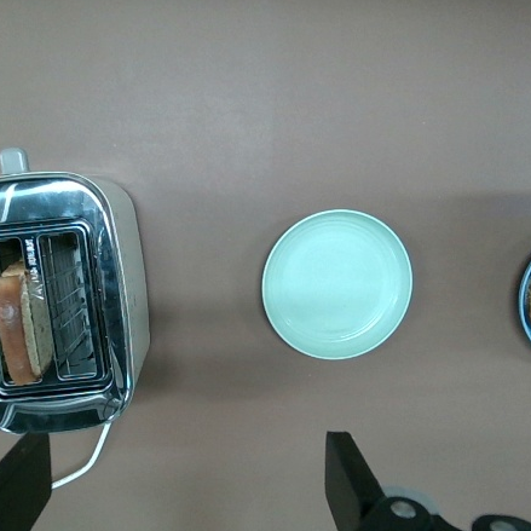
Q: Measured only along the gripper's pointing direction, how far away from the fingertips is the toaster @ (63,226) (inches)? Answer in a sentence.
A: The fingertips would draw even with the toaster @ (63,226) after a forward move of 10.5 in.
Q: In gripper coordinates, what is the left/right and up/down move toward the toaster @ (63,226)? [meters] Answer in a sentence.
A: The in-plane displacement from the gripper axis to the toaster @ (63,226) amounts to 0.131 m left and 0.074 m up.
